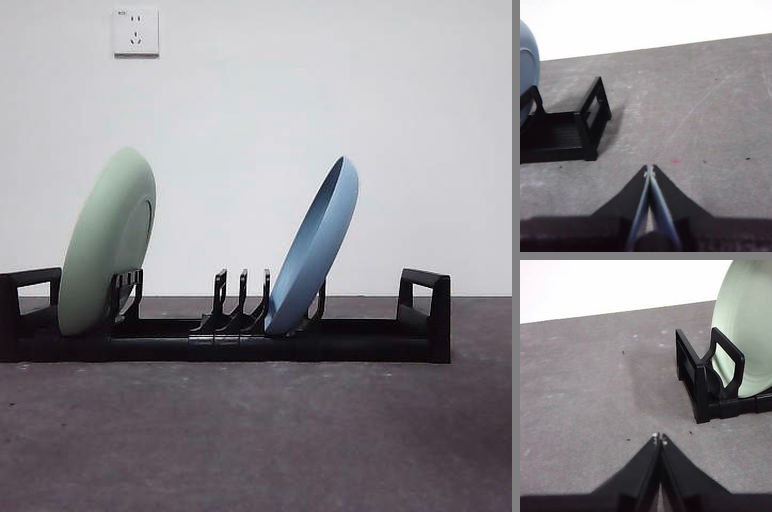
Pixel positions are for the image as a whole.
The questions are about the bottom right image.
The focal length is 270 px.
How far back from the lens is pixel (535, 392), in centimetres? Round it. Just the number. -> 42
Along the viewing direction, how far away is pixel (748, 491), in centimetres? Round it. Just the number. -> 23
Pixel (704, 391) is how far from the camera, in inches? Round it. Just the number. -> 12
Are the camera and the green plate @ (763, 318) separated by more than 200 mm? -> Yes
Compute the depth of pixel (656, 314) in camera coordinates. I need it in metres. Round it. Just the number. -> 0.69
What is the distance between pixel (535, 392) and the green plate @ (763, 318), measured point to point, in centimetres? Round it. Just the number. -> 34
